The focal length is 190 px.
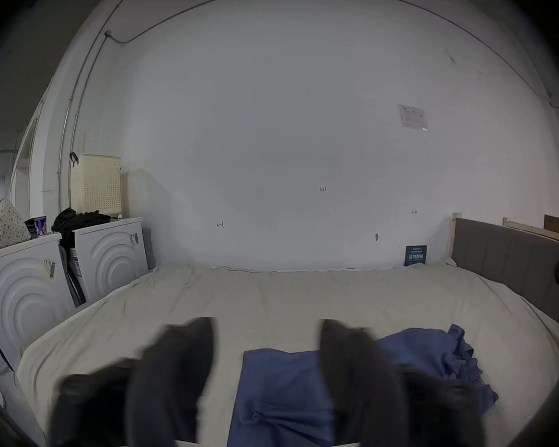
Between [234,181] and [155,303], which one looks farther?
[234,181]

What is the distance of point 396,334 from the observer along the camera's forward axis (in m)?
0.427

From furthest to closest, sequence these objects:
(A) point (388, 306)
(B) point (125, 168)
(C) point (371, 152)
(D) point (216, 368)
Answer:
(B) point (125, 168) → (C) point (371, 152) → (A) point (388, 306) → (D) point (216, 368)

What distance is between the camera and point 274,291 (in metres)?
0.770

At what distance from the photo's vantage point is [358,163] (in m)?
1.033

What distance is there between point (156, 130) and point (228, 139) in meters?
0.654

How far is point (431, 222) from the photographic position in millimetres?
1007

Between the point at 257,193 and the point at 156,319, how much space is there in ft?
2.796

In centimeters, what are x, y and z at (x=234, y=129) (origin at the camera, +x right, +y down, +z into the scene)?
(-27.5, -60.3, 108.7)

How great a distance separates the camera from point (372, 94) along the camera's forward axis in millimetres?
956

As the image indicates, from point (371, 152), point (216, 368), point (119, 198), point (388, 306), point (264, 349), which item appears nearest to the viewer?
point (216, 368)

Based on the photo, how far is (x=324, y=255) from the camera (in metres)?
1.112

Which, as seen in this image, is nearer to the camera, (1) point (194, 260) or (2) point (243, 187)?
(2) point (243, 187)

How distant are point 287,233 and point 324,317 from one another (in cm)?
62.0

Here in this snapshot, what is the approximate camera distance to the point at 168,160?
117.1 centimetres

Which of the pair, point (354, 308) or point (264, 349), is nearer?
point (264, 349)

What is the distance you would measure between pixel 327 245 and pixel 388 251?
41.0 centimetres

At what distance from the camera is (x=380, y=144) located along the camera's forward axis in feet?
3.282

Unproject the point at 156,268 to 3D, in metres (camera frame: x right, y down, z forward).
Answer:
(-0.765, 0.270, 0.994)

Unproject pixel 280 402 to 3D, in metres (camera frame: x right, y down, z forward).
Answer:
(0.009, 0.353, 0.262)

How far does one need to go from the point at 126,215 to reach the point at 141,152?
1.831 feet

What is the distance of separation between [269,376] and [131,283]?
855 mm

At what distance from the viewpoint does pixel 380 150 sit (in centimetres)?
100.6
